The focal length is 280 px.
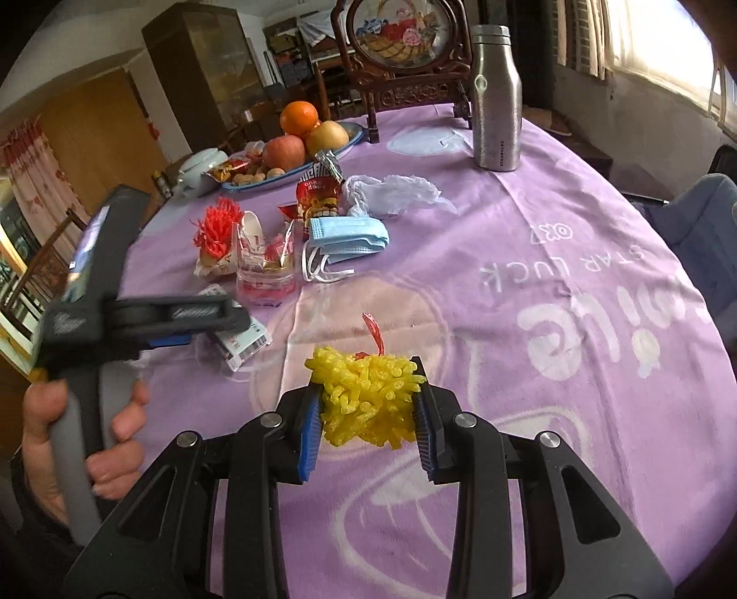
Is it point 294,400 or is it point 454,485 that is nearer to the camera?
point 294,400

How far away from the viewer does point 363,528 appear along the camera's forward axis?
0.124m

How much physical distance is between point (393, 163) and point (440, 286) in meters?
0.273

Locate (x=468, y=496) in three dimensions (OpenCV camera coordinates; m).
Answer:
(0.023, 0.047, 0.051)

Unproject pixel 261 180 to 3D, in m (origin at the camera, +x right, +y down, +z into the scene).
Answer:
(-0.190, -0.200, 0.447)

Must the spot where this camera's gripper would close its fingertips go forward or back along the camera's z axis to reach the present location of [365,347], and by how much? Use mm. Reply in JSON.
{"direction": "forward", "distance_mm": 79}

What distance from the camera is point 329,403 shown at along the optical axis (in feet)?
0.334

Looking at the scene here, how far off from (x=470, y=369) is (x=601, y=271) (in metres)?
0.163

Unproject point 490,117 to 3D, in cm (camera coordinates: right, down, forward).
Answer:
(15.8, -23.1, 29.4)

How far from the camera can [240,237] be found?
0.785 feet

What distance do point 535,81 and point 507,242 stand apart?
1.601 meters

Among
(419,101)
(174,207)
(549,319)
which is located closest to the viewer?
(549,319)

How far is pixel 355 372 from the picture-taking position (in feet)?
0.353

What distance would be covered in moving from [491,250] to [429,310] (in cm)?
9.0

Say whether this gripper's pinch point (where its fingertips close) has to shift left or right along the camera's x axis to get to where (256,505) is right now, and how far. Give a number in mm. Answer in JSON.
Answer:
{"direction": "left", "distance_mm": 27}

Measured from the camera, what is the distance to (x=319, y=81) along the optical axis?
1.060m

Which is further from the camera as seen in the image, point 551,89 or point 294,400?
point 551,89

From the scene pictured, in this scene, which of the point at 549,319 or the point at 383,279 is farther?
the point at 383,279

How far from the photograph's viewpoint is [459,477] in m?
0.065

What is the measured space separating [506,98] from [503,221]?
6.82 inches

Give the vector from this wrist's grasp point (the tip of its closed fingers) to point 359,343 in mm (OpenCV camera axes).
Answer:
(-9, 0, 83)

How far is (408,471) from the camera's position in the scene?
14.4cm

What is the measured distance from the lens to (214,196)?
20.60 inches

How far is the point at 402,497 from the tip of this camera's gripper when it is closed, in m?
0.083

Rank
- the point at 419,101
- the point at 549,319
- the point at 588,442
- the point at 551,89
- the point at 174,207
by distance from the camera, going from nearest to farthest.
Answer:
the point at 588,442
the point at 549,319
the point at 419,101
the point at 174,207
the point at 551,89

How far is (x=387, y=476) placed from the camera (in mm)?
144

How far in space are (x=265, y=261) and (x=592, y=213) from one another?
1.172 feet
